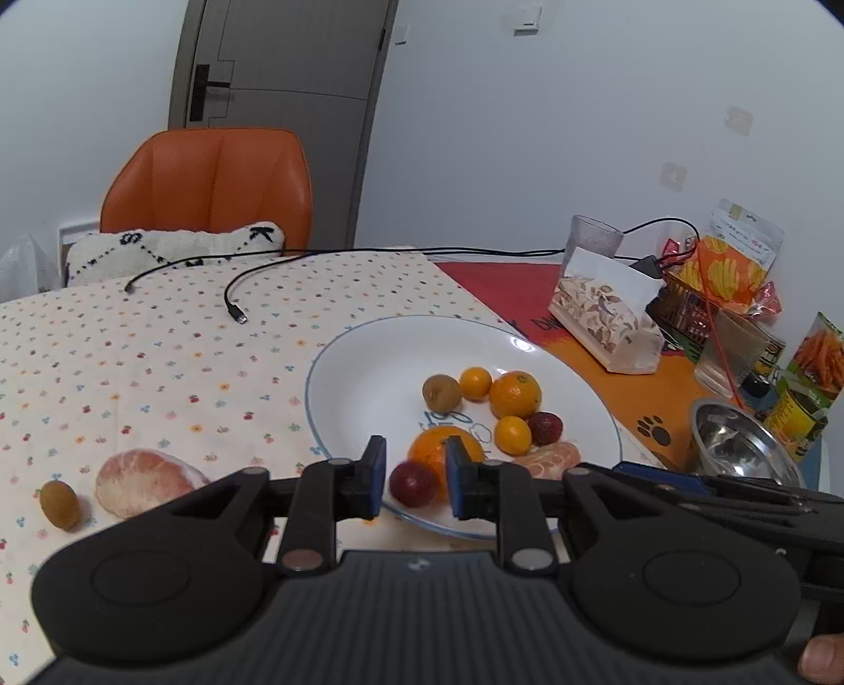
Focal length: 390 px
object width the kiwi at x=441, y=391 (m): 0.026
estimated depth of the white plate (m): 0.277
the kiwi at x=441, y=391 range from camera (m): 0.269
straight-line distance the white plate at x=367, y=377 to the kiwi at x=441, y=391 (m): 0.053
